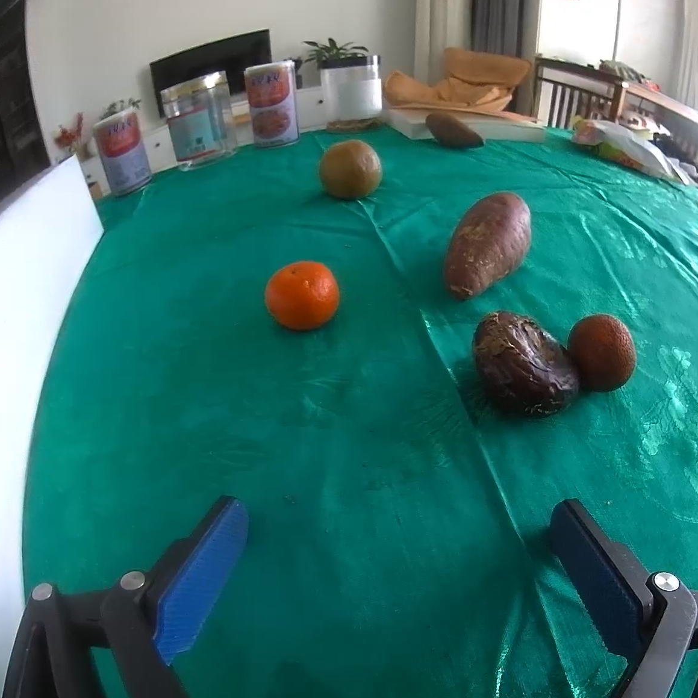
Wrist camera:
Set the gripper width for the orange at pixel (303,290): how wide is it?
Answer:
Around 3.2 cm.
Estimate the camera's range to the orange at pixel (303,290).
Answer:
Around 15.0 cm.
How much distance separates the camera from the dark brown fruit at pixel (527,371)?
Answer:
Around 12.1 cm.
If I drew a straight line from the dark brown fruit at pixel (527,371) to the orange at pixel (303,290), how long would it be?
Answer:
Around 9.6 cm.
